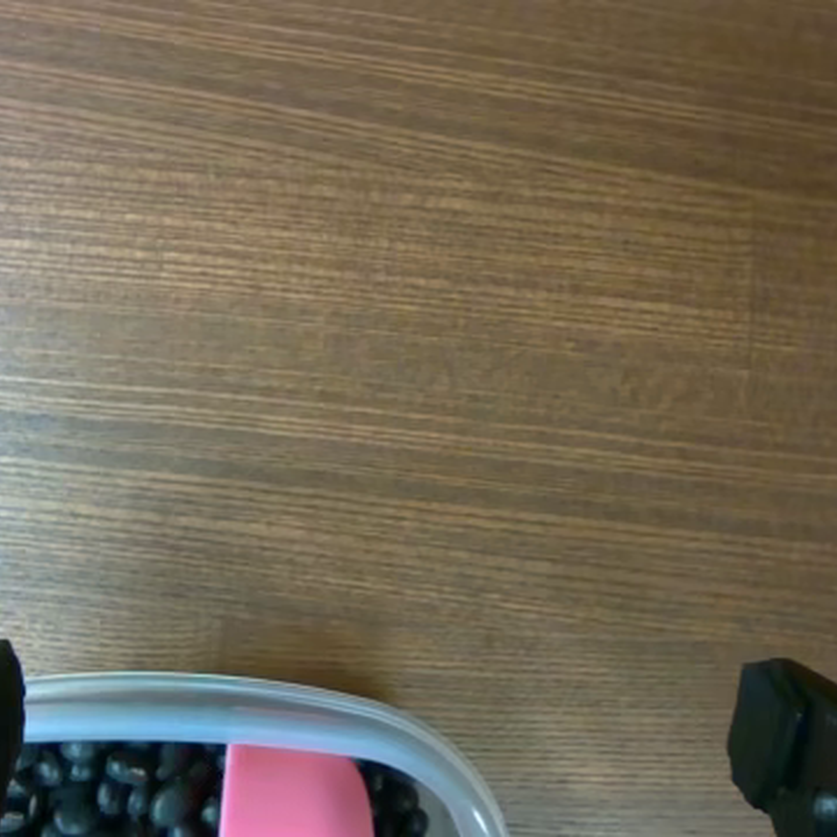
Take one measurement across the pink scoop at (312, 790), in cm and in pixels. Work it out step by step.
Physical size ≈ 3.3 cm
Endpoints: (224, 790), (366, 790)
Size in pixels = 366 − 224 = 142 px
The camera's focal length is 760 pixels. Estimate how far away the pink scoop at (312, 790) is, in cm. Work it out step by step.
Depth = focal length × physical size / size in pixels = 760 × 3.3 / 142 = 17.7 cm
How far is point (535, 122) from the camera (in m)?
0.254
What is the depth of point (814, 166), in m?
0.259
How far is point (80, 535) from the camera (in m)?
0.236
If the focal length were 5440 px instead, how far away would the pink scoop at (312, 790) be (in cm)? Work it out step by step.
Depth = focal length × physical size / size in pixels = 5440 × 3.3 / 142 = 126.4 cm
